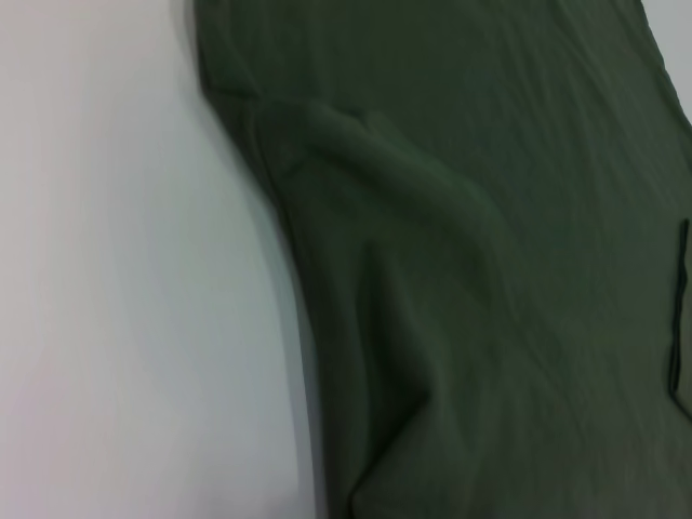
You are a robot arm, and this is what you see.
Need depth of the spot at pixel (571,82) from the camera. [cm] It's about 46.1 centimeters away.
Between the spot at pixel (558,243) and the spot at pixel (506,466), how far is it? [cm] Straight line: 14.5 centimeters.
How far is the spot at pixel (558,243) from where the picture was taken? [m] Its depth is about 0.357 meters.
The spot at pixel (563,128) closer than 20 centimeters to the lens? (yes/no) no
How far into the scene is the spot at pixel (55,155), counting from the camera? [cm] I'd say 19.0 centimeters.
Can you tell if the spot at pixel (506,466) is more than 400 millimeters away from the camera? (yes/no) no
